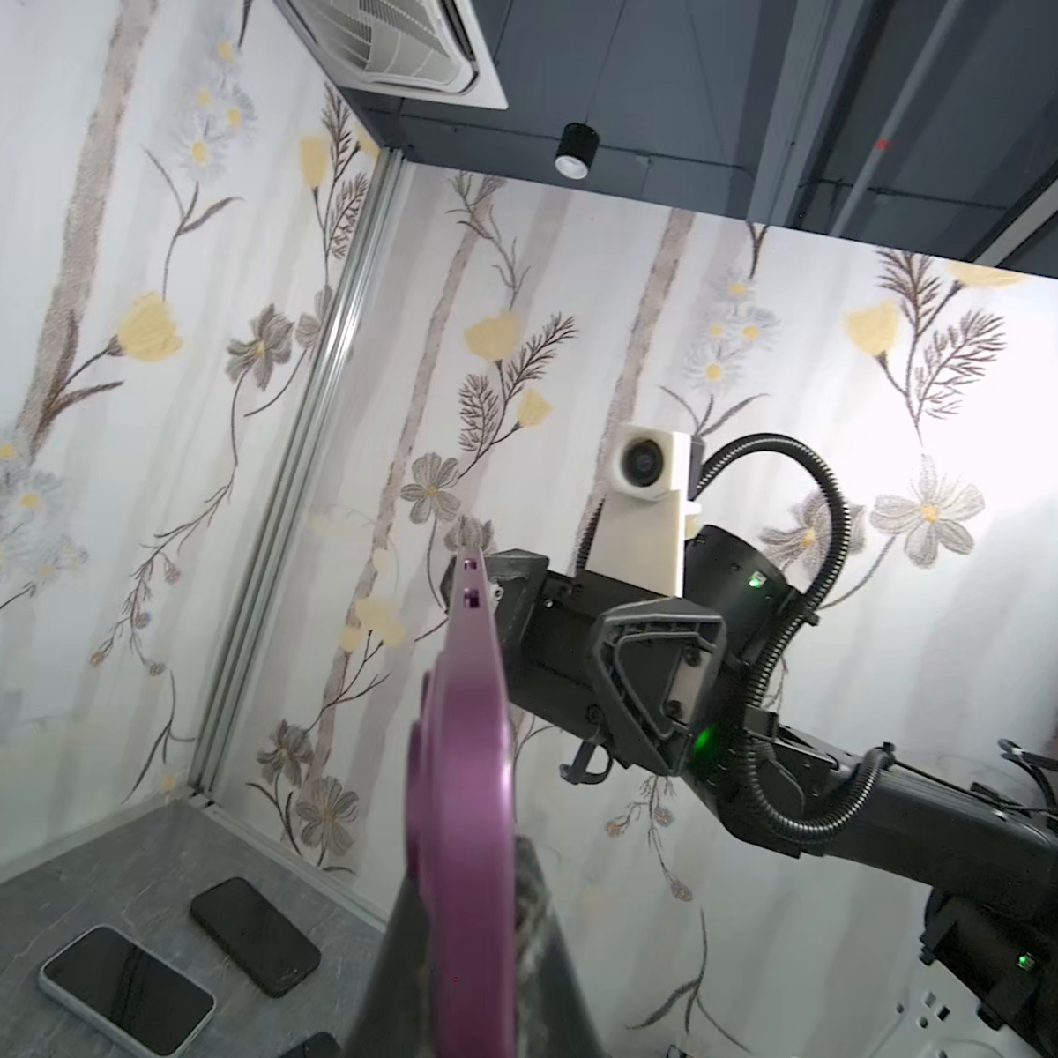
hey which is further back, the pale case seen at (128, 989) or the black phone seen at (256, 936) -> The black phone.
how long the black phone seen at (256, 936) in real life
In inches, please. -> 6 inches.
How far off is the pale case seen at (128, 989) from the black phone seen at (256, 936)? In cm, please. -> 13 centimeters.
